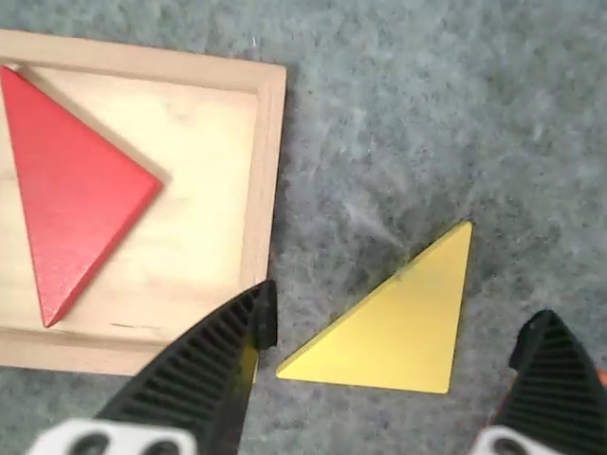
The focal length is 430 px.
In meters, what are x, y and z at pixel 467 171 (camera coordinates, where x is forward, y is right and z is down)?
(0.172, 0.061, -0.023)

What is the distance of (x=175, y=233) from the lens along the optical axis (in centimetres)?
16.6

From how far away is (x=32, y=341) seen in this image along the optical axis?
0.162 meters

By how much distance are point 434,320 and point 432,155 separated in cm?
6.6

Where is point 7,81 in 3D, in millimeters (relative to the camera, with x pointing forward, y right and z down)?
(152, -110, -52)

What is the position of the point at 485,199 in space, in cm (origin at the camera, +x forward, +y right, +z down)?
(17.4, 6.9, -1.1)

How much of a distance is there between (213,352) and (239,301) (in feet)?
0.060

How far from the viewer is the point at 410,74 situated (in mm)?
169

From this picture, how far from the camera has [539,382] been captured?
8.9cm

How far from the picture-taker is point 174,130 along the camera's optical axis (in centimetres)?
16.3

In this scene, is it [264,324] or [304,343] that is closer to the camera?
[264,324]

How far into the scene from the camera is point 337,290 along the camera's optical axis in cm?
17.4

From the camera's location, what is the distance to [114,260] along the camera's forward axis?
16.6cm

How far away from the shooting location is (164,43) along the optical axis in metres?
0.162

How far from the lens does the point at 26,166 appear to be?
0.155 m

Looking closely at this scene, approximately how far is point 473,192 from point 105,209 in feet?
0.465

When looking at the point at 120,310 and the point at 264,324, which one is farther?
the point at 120,310

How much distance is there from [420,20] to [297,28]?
48mm

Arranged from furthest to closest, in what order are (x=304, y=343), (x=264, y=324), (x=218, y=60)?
1. (x=304, y=343)
2. (x=218, y=60)
3. (x=264, y=324)

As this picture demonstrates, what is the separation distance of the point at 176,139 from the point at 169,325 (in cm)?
7.3

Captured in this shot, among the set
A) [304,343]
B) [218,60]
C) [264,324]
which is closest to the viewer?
[264,324]

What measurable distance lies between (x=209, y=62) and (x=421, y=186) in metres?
0.093
